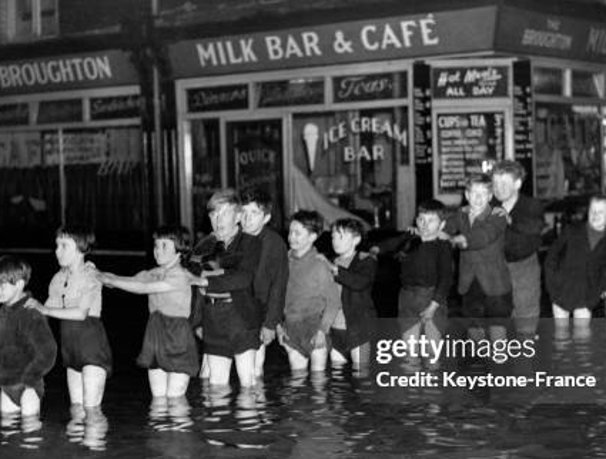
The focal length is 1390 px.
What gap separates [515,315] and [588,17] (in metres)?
9.49

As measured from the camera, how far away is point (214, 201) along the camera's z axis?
9214mm

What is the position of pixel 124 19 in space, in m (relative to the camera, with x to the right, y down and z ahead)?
(-2.57, -3.04, 20.13)

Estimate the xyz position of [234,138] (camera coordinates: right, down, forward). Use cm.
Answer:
(-96, -127, 1956)

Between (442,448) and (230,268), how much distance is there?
95.2 inches

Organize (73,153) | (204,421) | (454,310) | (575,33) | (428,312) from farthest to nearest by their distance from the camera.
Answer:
1. (73,153)
2. (575,33)
3. (454,310)
4. (428,312)
5. (204,421)

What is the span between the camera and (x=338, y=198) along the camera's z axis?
18487mm

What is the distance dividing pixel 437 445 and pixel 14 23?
53.3 ft

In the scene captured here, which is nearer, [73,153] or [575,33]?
[575,33]

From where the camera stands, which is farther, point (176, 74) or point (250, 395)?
point (176, 74)

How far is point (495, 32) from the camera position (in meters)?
16.6

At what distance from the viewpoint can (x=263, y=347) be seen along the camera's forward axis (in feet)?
31.1

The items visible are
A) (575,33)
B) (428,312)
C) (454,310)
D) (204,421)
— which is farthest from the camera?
(575,33)

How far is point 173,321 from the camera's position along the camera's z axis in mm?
8637

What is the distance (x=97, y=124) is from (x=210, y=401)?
42.3 ft

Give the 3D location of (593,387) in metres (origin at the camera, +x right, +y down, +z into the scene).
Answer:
(1.90, 1.03, 9.10)

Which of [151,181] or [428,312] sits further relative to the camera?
[151,181]

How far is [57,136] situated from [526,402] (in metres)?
14.4

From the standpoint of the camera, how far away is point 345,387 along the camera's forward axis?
9296mm

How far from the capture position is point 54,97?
71.0ft

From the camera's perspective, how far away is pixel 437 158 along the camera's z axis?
56.8 feet

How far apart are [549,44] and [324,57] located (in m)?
2.88

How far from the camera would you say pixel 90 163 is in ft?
69.8
